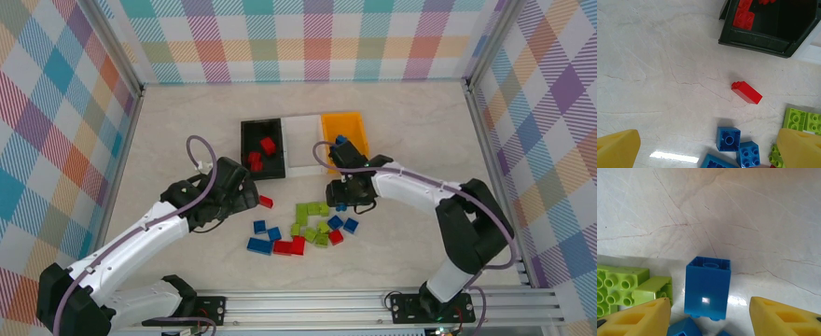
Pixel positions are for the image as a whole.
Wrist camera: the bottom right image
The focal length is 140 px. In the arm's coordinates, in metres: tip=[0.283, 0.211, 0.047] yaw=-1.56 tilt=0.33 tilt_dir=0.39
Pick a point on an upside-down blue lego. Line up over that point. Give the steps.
Upside-down blue lego: at (708, 287)
Where the gripper would land: (710, 301)
Gap right in the image ≈ -0.001 m
Gap up in the image ≈ 0.012 m
Image right, in the arm's axes = (cos(yaw), sin(yaw)) = (cos(-1.56), sin(-1.56)) = (0.011, -1.000)
Image up, in the arm's axes = (-sin(yaw), cos(yaw)) = (1.000, 0.011)
Move = gap right · image right + gap up · image up = -0.001 · (0.011, -1.000) + 0.012 · (1.000, 0.011) = (0.012, 0.001) m
Goal = tip + move = (0.283, 0.211) + (0.012, 0.001) = (0.295, 0.212) m
Length of the move = √(0.012² + 0.001²) = 0.012 m
Lined up before the move (within 0.02 m)? 0.012 < 0.02, so yes
